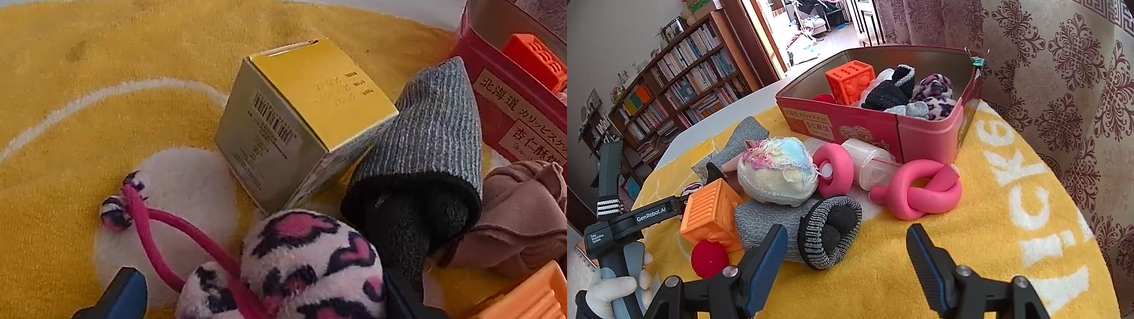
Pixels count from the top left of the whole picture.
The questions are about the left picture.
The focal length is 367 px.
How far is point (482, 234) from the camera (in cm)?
12.4
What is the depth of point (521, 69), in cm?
17.5
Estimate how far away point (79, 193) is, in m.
0.140
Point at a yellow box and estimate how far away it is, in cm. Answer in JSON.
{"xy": [303, 117], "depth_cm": 11.3}
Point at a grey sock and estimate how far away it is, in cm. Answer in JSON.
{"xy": [428, 153], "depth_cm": 12.7}
